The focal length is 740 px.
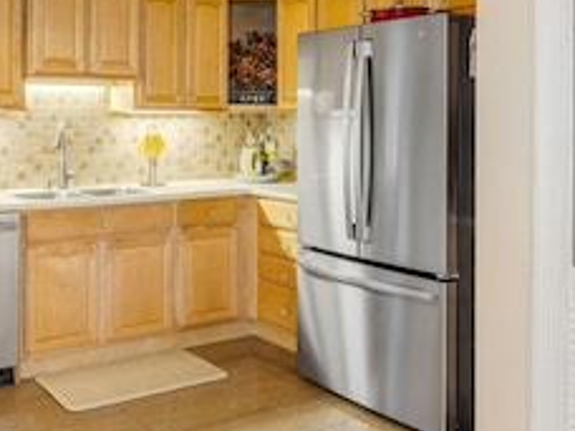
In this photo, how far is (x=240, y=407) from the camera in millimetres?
3691

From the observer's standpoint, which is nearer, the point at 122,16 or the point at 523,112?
the point at 523,112

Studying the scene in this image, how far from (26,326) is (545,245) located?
8.52 feet

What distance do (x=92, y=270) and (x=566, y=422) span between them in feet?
8.04

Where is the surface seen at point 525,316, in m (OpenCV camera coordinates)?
(0.73, 0.30, 2.57)

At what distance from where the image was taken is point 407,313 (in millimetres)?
3492

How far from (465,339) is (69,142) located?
253cm

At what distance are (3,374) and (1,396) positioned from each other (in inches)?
7.2

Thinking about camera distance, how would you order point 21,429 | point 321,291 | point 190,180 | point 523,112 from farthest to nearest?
point 190,180, point 321,291, point 21,429, point 523,112

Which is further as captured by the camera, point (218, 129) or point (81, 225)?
point (218, 129)

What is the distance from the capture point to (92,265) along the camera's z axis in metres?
4.02

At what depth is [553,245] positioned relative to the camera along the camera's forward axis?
2.45 m

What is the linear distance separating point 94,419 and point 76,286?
31.9 inches

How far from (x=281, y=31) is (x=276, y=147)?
2.71ft

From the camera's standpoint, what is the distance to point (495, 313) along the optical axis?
8.71 ft

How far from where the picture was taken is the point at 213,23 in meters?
4.73

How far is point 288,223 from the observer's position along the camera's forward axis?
4359 mm

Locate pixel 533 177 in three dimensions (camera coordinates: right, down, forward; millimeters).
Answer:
(748, -134, 2468)

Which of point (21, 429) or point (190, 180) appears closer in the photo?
point (21, 429)

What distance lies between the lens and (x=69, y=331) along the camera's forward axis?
13.0 feet

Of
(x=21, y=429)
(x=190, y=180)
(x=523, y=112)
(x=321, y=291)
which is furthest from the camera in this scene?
(x=190, y=180)

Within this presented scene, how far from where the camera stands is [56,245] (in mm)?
3871

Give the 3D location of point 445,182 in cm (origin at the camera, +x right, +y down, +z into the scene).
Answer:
(64, -16, 326)
